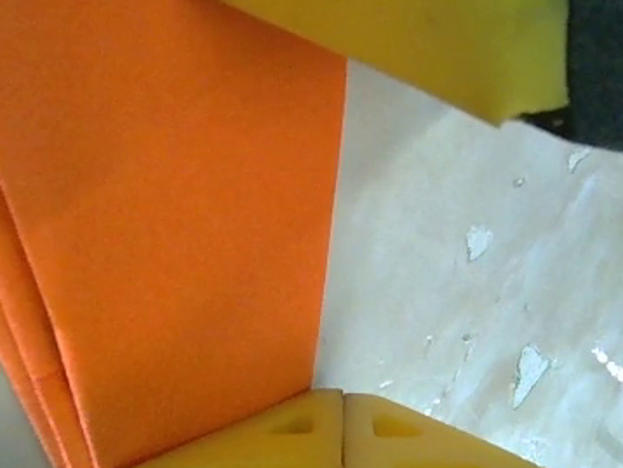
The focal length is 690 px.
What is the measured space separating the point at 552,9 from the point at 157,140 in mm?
39

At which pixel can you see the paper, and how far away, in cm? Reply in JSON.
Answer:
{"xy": [140, 192], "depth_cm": 6.6}

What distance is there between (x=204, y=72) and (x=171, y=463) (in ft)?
0.133

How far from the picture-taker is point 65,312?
6.5 centimetres

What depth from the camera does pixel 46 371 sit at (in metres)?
0.066

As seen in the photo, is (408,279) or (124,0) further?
(408,279)

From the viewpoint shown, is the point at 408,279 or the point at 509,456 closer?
the point at 509,456

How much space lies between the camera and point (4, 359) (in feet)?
0.209

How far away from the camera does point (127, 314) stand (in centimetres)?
6.9

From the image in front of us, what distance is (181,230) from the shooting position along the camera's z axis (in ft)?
0.232

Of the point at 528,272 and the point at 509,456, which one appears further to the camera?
the point at 528,272

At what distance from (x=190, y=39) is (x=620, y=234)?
139mm

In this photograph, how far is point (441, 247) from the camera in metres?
0.112

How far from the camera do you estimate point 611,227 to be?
0.165 meters

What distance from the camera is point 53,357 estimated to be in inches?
2.61

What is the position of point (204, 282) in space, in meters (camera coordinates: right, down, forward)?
(-0.011, 0.005, 0.075)

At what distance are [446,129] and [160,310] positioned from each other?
55 millimetres

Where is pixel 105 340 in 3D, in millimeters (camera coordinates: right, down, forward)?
(-20, 10, 68)
